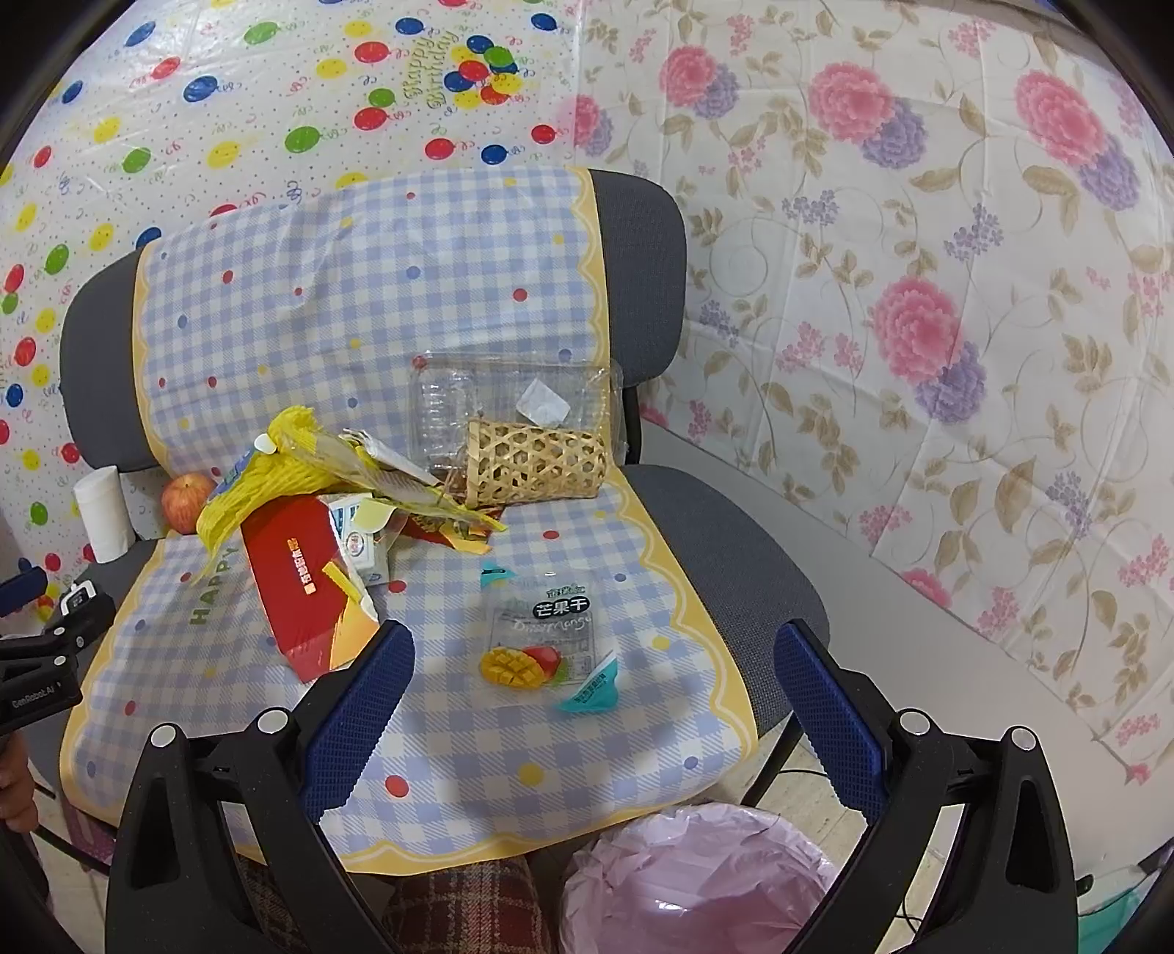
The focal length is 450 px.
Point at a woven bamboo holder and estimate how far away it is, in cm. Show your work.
Position in the image: (535, 466)
Opposite edges: (467, 463), (606, 466)
Apparent span = √((606 - 467)² + (466 - 463)²) = 139 px
Actual span ≈ 13.2 cm
Depth = focal length · actual span / apparent span = 450 · 13.2 / 139 = 42.7 cm
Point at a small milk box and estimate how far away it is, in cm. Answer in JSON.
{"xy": [360, 535], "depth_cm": 30.5}
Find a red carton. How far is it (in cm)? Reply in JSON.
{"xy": [301, 587], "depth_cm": 27.0}
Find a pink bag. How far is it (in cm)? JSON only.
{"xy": [698, 881], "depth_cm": 39.9}
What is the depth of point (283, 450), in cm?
29.3
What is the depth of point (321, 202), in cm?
34.0
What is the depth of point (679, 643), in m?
0.310
